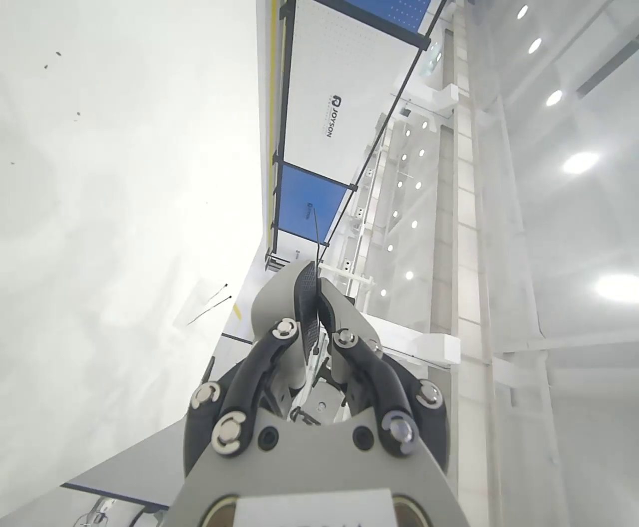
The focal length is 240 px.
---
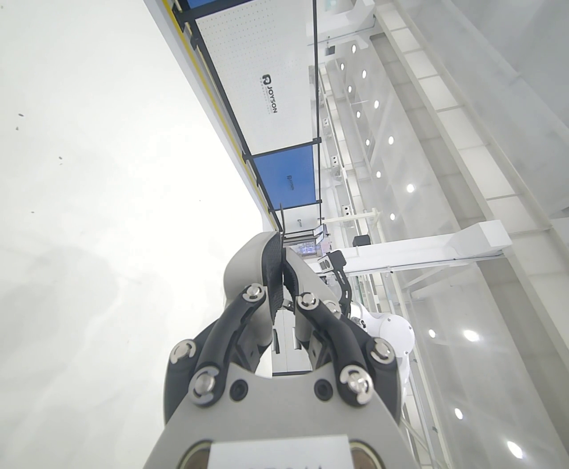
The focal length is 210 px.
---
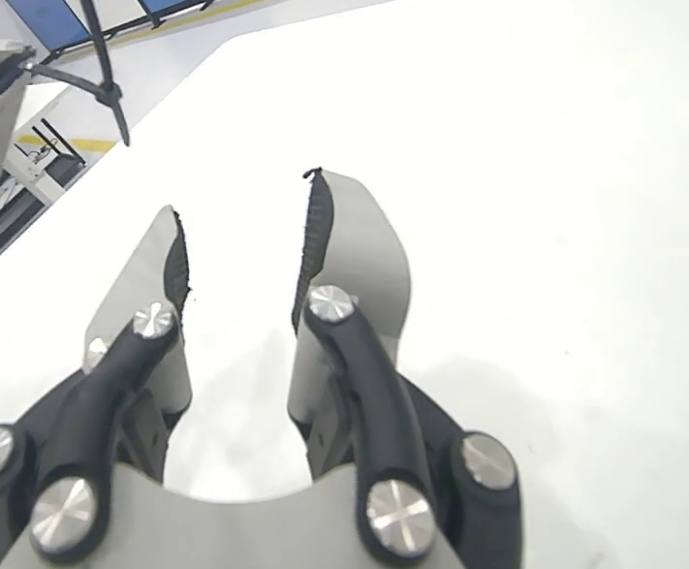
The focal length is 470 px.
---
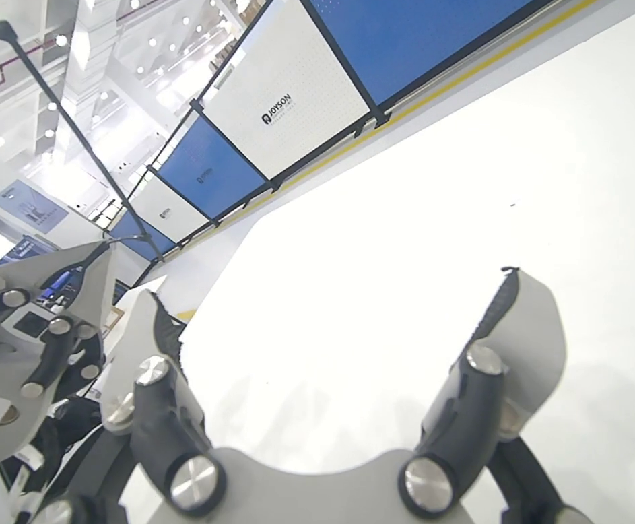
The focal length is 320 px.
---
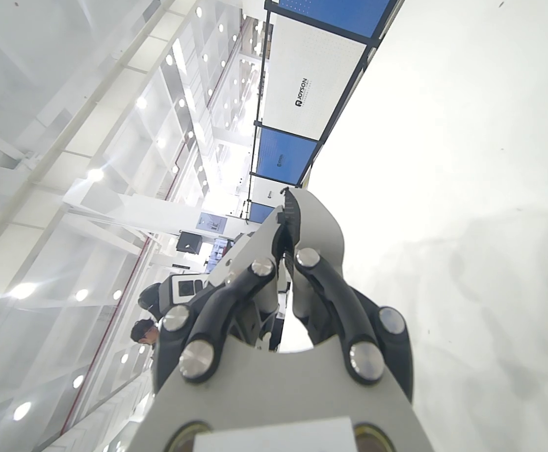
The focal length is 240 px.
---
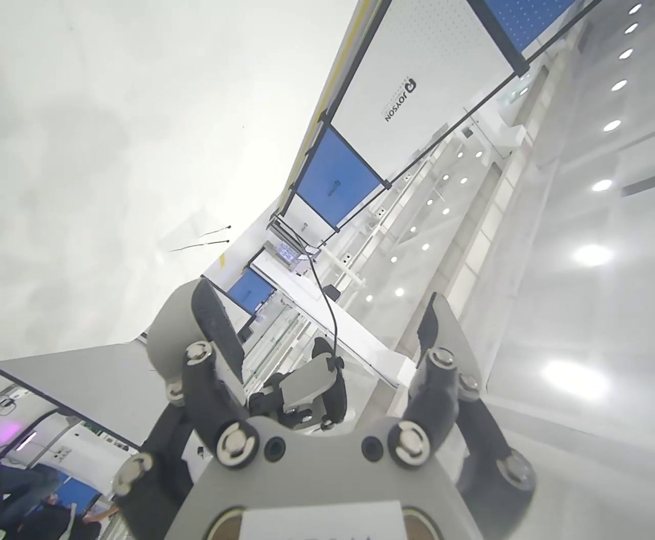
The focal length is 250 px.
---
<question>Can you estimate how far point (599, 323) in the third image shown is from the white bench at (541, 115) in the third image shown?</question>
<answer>13.9cm.</answer>
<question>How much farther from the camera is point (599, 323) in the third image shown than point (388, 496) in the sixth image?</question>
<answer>15.1cm.</answer>
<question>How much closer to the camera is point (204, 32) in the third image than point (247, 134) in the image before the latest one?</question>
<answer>493.4cm.</answer>
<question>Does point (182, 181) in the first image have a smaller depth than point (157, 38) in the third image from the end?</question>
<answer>Yes.</answer>
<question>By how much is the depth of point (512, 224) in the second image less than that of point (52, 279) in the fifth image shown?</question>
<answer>235.2cm.</answer>
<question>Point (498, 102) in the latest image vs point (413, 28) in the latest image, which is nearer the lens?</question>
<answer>Point (413, 28) in the latest image.</answer>
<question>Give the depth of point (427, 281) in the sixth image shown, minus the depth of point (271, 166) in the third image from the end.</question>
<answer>192.1cm.</answer>
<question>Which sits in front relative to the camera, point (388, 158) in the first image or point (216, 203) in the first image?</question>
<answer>Point (216, 203) in the first image.</answer>
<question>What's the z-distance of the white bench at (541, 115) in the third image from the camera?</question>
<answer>28.2cm.</answer>
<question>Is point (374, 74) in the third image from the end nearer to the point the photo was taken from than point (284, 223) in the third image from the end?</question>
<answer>No.</answer>
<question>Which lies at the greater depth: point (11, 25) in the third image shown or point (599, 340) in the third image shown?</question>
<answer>Point (11, 25) in the third image shown.</answer>
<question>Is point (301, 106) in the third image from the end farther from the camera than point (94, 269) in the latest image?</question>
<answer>Yes.</answer>
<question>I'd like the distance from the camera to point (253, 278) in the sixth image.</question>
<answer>452.0cm.</answer>
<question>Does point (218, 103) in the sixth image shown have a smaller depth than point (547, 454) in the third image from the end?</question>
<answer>No.</answer>
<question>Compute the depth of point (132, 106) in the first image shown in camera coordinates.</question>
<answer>17.7cm.</answer>
